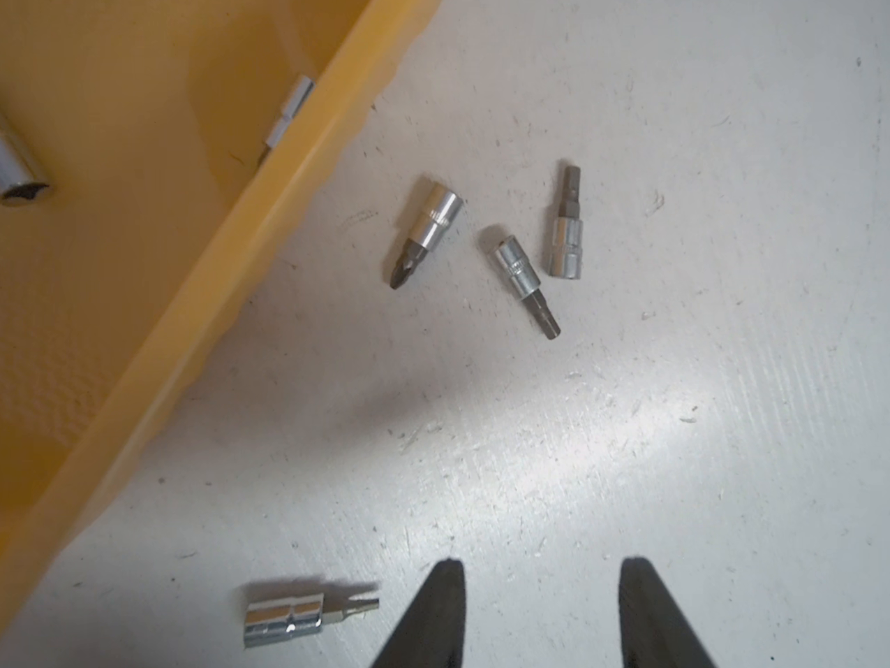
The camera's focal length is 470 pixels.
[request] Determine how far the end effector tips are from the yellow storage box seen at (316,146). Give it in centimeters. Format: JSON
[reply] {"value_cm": 8.2}
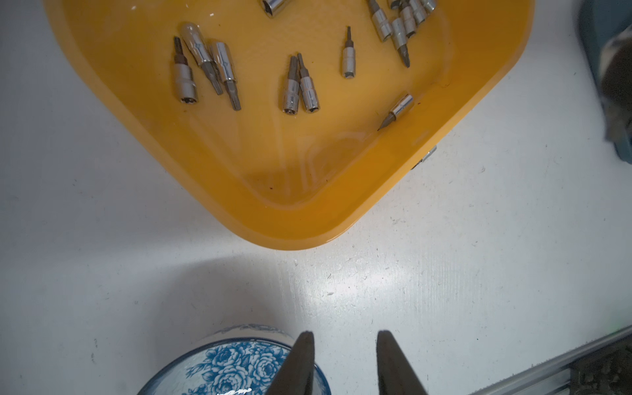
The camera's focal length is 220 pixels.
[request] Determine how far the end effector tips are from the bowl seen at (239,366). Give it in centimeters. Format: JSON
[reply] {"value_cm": 10.7}
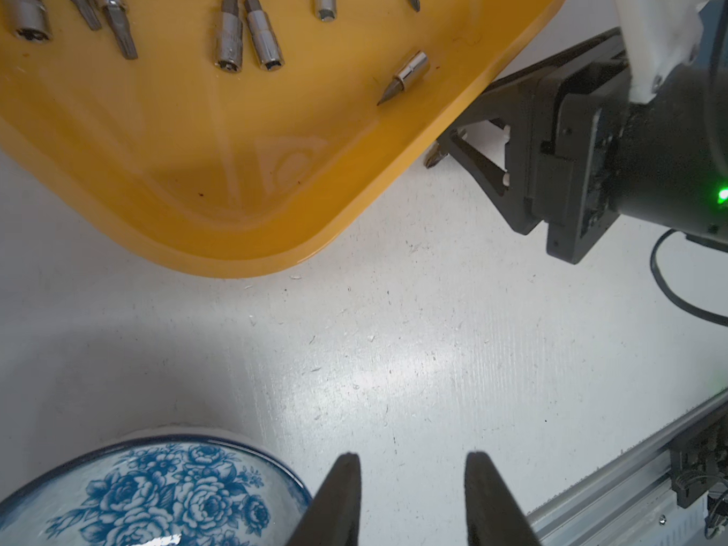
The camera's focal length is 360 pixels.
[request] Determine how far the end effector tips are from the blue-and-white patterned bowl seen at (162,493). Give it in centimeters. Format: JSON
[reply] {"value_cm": 12.6}
